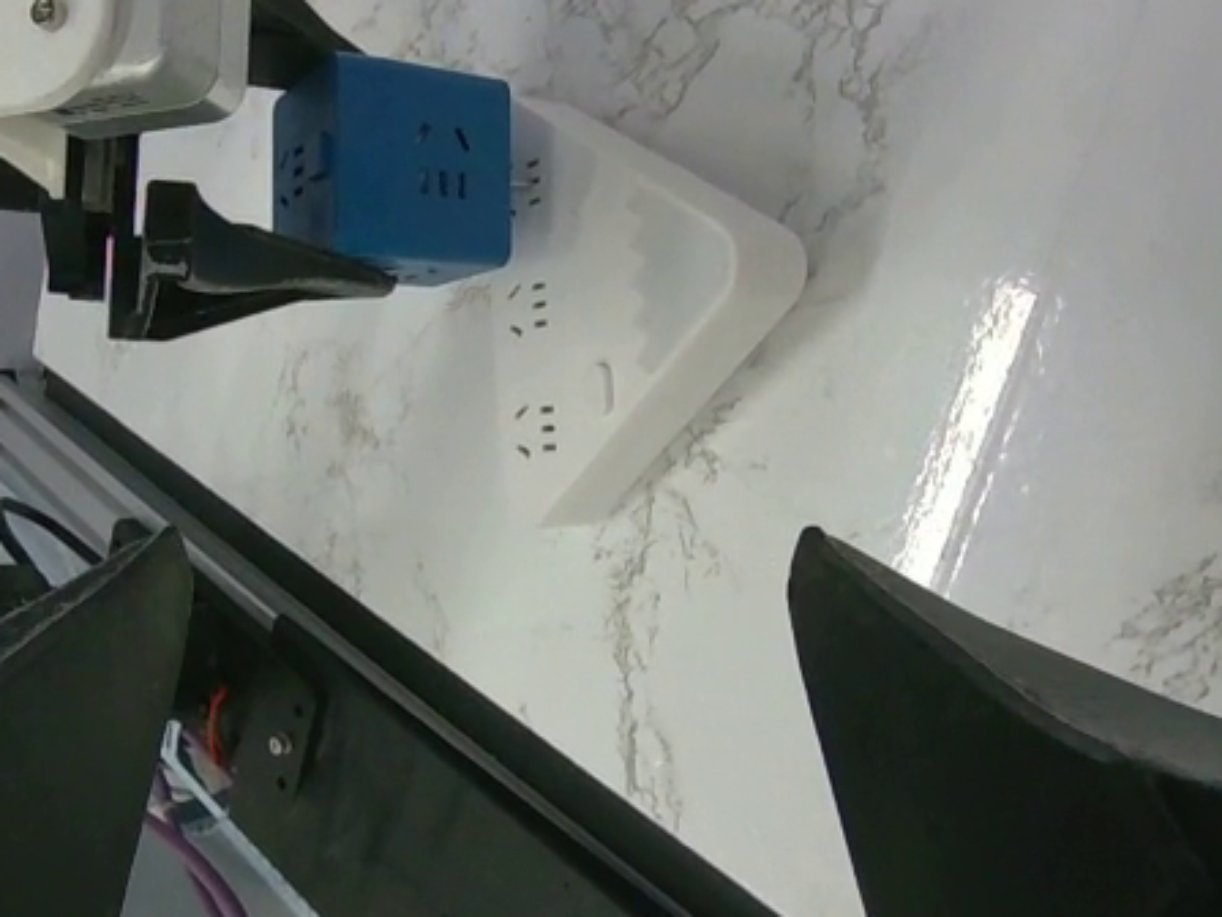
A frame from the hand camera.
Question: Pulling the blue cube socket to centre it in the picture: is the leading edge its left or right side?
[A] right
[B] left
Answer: A

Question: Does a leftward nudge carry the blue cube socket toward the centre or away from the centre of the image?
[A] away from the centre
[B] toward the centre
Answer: A

